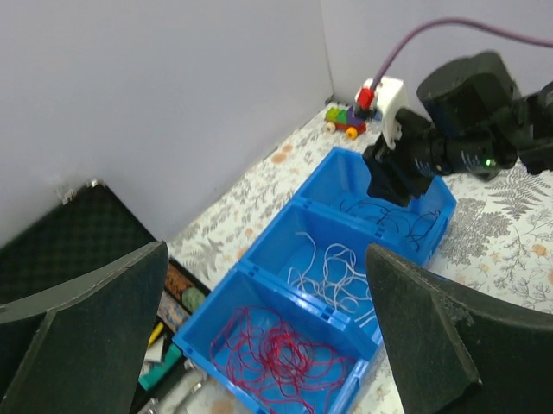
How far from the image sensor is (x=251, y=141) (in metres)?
0.857

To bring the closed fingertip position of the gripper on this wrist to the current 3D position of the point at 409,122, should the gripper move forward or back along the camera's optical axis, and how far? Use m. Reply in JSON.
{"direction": "forward", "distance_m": 0.246}

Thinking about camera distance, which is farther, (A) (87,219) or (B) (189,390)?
(A) (87,219)

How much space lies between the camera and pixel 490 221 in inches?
23.78

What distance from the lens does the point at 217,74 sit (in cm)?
71.2

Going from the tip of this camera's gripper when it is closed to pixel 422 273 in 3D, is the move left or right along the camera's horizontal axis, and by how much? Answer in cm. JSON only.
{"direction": "right", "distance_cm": 4.9}

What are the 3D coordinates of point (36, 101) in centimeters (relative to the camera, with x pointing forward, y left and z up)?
(51.8, 36.0, 16.8)

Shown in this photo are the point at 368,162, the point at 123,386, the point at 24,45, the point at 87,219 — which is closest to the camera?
the point at 123,386

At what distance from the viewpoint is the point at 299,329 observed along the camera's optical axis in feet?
1.824

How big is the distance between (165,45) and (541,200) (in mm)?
738

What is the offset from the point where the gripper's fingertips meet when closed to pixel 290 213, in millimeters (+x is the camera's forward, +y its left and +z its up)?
(455, -39, 12)

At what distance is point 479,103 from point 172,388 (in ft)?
1.910

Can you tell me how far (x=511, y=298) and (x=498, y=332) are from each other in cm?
56.5

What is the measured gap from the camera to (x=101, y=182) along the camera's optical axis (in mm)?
602

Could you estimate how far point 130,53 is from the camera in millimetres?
581

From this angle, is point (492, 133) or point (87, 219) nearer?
point (492, 133)

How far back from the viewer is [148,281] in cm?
12.6

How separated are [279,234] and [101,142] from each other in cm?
36.1

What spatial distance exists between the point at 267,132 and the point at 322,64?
0.818ft

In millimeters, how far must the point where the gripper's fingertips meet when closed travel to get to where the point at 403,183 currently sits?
345

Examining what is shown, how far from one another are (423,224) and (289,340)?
0.326 m

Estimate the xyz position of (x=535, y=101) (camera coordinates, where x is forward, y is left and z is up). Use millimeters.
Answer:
(312, -248, 102)

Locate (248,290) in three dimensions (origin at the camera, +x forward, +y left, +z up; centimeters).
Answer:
(56.5, 3.5, -13.4)

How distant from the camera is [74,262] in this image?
610 mm

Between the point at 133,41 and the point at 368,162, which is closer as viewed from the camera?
the point at 368,162

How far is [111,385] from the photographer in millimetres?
99

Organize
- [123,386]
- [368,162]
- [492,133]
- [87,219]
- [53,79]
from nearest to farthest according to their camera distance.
1. [123,386]
2. [492,133]
3. [368,162]
4. [53,79]
5. [87,219]
